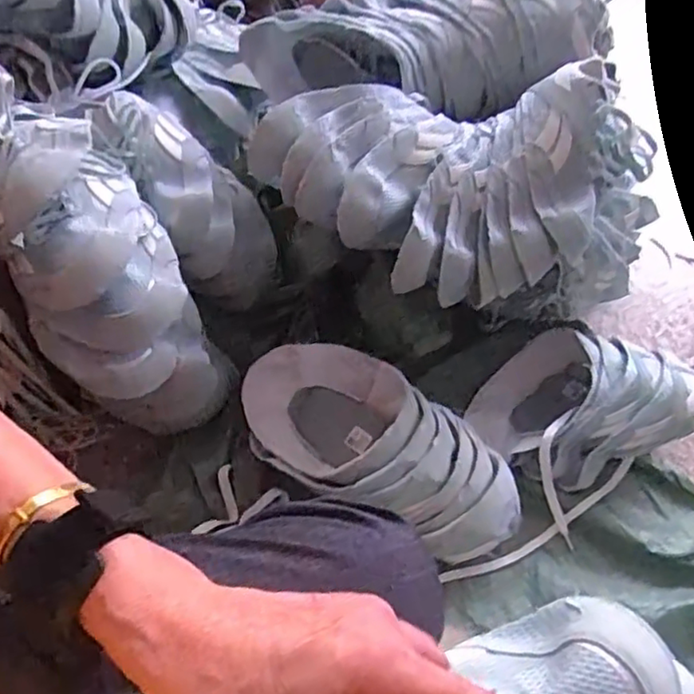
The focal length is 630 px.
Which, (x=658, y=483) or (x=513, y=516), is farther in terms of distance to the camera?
(x=658, y=483)

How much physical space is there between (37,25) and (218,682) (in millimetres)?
846

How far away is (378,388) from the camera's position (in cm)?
78.3

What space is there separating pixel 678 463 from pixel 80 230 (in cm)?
80.8

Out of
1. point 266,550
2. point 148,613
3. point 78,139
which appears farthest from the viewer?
point 78,139

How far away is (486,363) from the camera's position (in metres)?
0.93

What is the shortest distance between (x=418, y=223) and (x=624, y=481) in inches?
18.69

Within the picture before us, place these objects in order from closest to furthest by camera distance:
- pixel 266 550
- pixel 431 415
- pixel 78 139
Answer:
pixel 266 550 → pixel 78 139 → pixel 431 415

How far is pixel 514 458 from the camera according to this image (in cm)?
82.2

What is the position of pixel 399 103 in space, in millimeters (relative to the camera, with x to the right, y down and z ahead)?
(59, -276, 713)

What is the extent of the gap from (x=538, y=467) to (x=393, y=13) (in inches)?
24.41

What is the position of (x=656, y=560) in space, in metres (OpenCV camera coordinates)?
(0.377, 0.260, 0.765)

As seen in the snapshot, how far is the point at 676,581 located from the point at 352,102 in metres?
0.68

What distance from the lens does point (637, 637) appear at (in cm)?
33.0

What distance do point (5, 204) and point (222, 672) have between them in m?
0.56

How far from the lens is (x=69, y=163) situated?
59.9 cm

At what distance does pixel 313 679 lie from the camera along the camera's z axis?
0.23 meters

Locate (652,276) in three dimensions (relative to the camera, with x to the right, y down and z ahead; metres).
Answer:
(0.523, -0.121, 1.078)

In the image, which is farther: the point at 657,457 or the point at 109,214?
the point at 657,457

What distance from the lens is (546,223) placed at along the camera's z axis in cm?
68.6

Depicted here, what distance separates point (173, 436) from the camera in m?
0.82

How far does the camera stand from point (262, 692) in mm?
223

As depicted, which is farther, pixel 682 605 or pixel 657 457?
pixel 657 457
